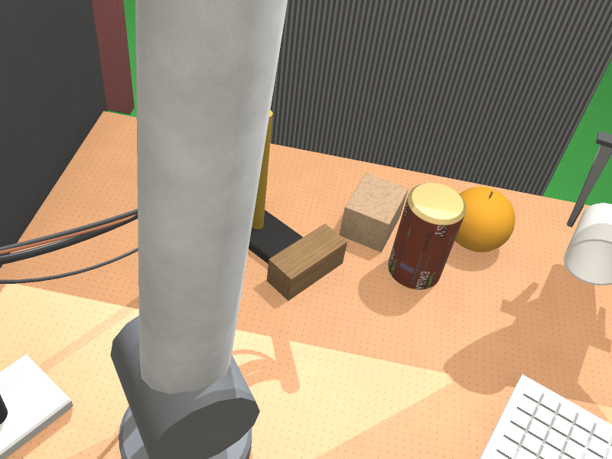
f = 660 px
the depth at the block at column 306, row 262?
That's 0.76 meters.

the depth at the can at column 425, row 235?
That's 0.73 meters.

the depth at the box at column 372, row 212?
That's 0.81 meters.

the depth at point column 134, row 192?
That's 0.87 meters.

